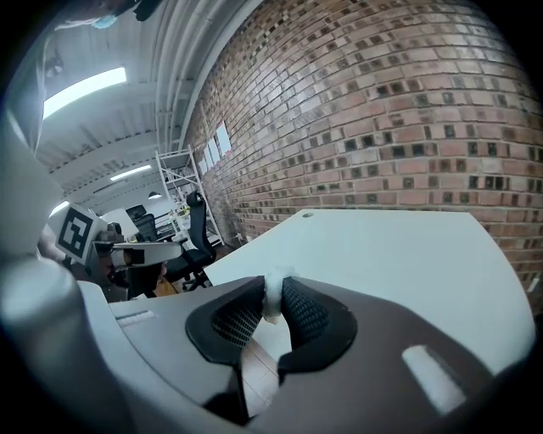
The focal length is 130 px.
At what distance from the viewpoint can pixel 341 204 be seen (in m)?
0.588

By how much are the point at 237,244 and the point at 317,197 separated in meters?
1.549

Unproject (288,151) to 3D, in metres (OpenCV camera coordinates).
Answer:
(0.089, -0.360, 0.691)

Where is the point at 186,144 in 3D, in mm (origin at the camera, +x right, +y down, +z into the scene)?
(-1900, -1521, 2295)

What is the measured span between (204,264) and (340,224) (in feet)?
4.324

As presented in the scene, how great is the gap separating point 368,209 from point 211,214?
245.6 centimetres

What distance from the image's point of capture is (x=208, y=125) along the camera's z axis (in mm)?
1275

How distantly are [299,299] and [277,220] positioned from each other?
3.015ft

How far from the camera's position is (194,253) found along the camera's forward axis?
50.82 inches

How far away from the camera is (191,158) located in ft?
6.720

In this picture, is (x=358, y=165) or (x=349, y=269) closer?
(x=349, y=269)

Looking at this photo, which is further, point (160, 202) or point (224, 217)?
point (160, 202)

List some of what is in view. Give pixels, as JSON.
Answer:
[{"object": "table", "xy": [400, 246]}]

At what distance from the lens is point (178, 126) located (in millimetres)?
2352

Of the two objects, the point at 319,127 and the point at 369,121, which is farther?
the point at 319,127

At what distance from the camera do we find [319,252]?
343mm

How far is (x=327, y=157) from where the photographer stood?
550 mm

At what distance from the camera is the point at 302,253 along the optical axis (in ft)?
1.192
